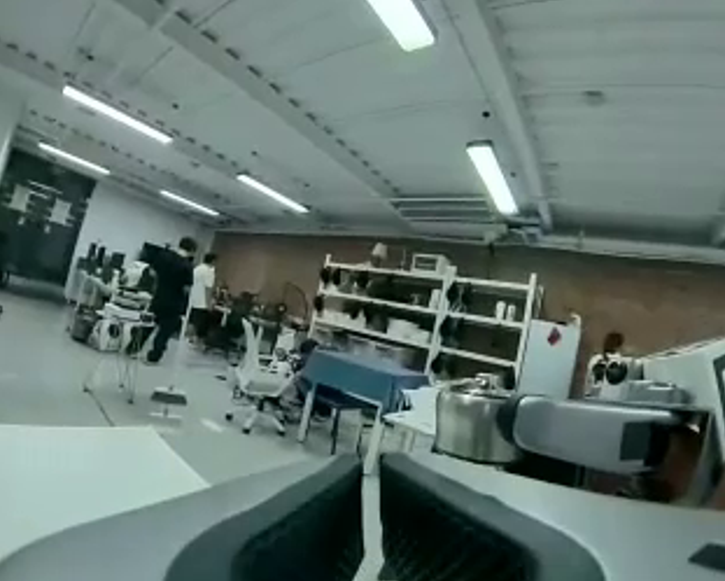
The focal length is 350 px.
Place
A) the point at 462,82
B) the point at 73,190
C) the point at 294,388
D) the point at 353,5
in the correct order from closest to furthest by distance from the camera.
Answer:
1. the point at 353,5
2. the point at 462,82
3. the point at 294,388
4. the point at 73,190

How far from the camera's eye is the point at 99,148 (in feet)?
14.025

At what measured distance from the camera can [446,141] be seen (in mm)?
3106

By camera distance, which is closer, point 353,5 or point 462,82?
point 353,5

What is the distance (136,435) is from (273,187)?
436.5 centimetres

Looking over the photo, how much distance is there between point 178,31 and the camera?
2.027 m

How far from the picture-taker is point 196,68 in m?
2.634

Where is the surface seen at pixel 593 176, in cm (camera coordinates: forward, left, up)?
(291.9, -220.6, 108.8)

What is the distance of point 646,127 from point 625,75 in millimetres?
582

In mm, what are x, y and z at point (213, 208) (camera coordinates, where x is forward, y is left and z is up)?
(5141, 2312, 1261)

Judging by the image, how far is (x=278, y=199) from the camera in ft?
15.579

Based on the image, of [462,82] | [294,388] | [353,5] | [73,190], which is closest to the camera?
[353,5]

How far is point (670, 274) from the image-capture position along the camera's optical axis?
3.224m

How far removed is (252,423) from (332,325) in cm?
227.6

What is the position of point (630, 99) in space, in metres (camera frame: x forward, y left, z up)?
(1.852, -1.810, 1.287)

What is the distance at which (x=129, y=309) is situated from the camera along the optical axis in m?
2.590

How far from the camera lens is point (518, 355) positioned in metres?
3.603

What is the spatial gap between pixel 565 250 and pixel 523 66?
8.701ft

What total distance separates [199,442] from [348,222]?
12.213 feet

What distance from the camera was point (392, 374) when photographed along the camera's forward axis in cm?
246.4

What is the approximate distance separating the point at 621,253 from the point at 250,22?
13.854ft

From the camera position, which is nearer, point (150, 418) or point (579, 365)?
point (150, 418)

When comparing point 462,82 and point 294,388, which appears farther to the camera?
point 294,388
